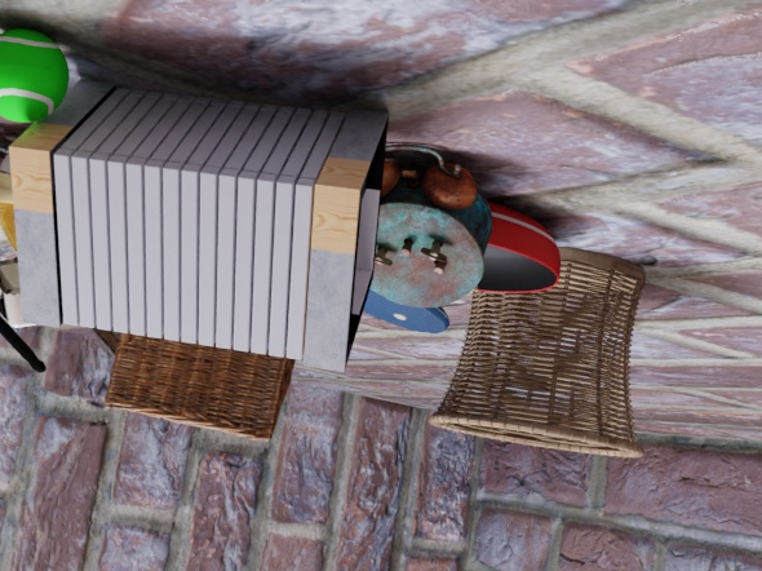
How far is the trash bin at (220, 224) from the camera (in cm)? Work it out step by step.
Opposite edges: (12, 198), (374, 241)
Real span ≈ 27.4 cm
Span in pixels = √((374 - 12)² + (241 - 198)²) = 365 px
Focal length ≈ 1190 px
Depth = focal length · real span / span in pixels = 1190 · 27.4 / 365 = 89.3 cm
